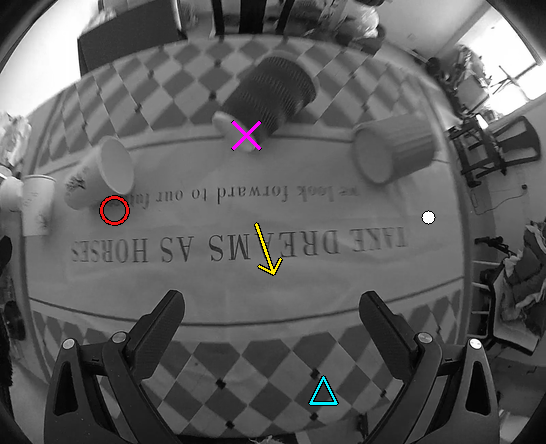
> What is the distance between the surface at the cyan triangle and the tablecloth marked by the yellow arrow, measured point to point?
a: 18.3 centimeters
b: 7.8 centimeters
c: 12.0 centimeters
a
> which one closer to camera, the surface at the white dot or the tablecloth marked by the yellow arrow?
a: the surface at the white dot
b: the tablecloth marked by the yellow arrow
b
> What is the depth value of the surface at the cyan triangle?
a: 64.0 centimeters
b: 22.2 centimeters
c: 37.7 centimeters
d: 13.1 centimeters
b
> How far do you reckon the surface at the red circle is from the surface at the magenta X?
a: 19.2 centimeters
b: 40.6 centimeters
a
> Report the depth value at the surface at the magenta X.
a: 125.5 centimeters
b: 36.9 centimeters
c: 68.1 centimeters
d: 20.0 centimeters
d
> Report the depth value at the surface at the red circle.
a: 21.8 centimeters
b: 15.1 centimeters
a
